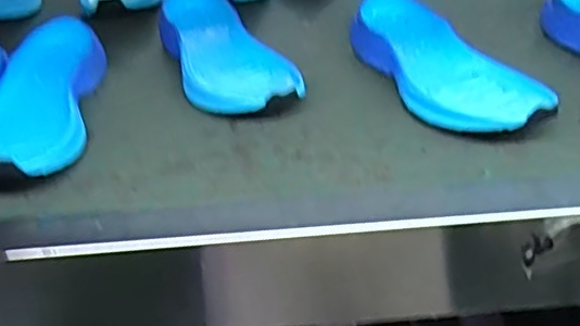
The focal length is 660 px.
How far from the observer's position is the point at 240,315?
2.939ft

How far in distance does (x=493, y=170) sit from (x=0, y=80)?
0.433 meters

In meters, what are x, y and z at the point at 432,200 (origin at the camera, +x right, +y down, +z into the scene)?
(0.100, 0.027, 0.473)

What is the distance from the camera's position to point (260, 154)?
528mm

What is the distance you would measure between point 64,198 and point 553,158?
0.372 meters

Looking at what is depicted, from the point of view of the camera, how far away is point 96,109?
60.5 centimetres

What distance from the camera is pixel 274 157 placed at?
1.722 ft

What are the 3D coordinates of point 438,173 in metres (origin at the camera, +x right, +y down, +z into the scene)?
(0.110, 0.008, 0.503)

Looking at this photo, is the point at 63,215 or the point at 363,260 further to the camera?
the point at 363,260

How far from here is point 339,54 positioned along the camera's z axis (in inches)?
26.51

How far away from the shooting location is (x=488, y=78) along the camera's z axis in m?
0.582

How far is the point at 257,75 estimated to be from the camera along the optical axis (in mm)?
604

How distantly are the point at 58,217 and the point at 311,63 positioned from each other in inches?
11.76

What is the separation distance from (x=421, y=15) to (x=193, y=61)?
22.5 centimetres

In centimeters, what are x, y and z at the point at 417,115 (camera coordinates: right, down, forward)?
(10.6, -3.9, 56.0)

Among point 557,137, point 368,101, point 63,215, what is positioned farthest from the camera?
point 368,101

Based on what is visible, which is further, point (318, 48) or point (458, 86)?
point (318, 48)

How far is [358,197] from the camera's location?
0.474 metres

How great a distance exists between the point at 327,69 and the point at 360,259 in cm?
30.9

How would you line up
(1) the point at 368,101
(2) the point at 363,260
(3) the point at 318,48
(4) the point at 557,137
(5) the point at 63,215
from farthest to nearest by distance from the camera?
(2) the point at 363,260
(3) the point at 318,48
(1) the point at 368,101
(4) the point at 557,137
(5) the point at 63,215

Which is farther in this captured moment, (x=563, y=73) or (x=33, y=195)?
(x=563, y=73)

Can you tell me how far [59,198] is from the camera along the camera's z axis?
0.494 m

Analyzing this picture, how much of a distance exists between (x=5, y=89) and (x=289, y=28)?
0.307m
